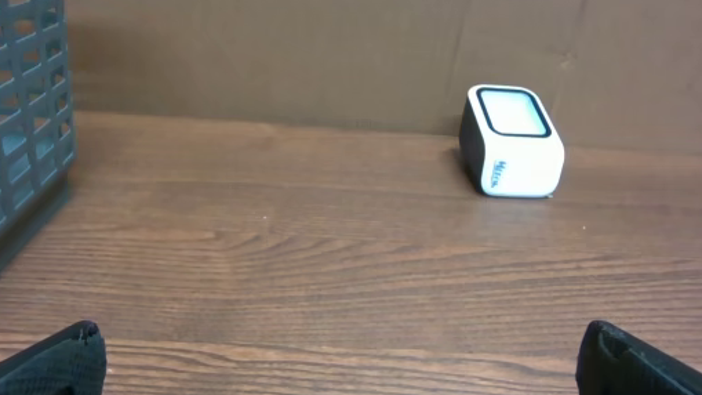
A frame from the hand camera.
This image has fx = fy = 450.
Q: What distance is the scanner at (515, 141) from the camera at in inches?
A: 18.7 in
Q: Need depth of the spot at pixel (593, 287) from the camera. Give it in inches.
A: 15.1 in
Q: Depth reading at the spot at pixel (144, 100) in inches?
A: 23.7 in
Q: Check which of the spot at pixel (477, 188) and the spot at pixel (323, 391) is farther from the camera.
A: The spot at pixel (477, 188)
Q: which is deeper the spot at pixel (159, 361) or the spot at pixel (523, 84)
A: The spot at pixel (523, 84)
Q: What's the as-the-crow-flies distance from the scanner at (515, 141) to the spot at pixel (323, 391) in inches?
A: 12.9 in
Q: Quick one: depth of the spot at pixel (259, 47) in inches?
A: 22.5 in
